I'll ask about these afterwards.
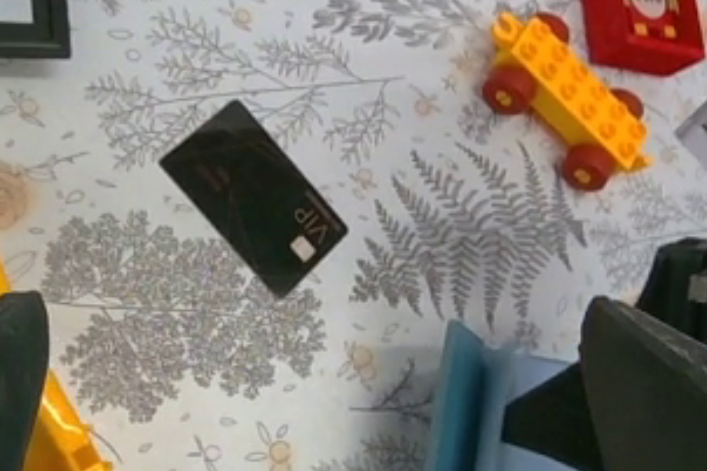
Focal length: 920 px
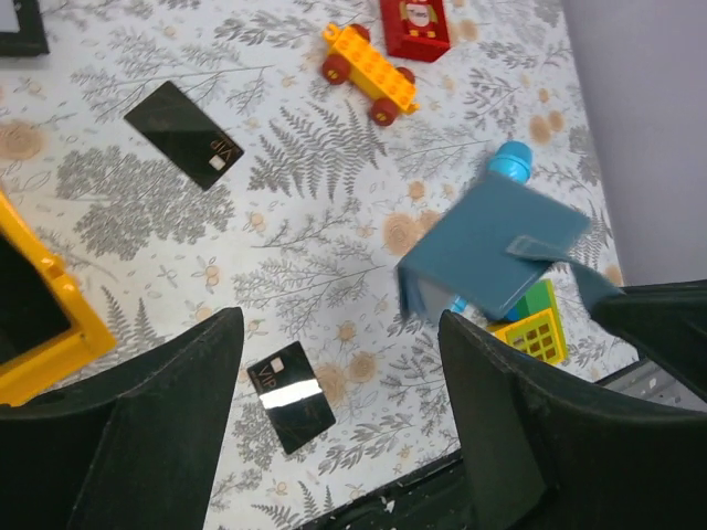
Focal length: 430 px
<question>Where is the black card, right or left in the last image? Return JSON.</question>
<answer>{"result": "left"}</answer>
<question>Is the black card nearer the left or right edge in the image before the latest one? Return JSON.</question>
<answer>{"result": "left"}</answer>
